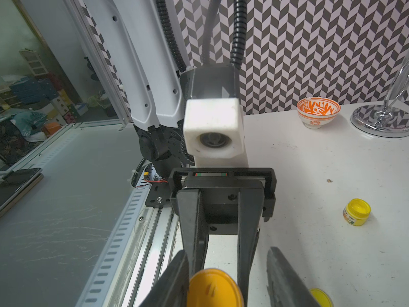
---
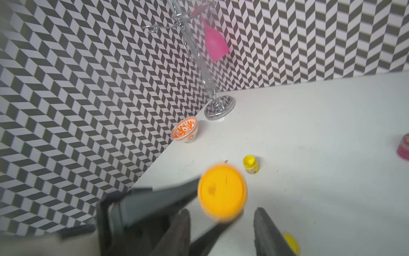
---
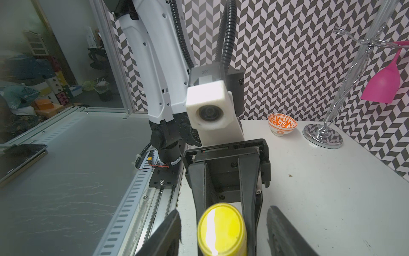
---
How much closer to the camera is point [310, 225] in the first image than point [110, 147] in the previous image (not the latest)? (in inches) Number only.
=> 8.4
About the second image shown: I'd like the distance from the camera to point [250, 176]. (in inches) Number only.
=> 13.5
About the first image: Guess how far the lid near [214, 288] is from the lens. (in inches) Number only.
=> 3.4
